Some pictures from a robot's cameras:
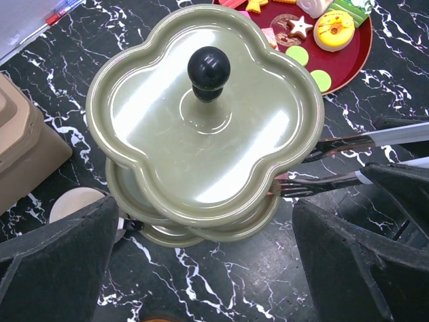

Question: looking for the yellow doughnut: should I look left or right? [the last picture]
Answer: right

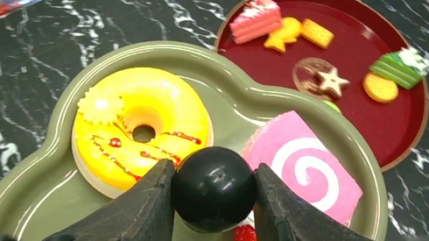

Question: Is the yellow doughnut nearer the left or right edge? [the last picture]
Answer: left

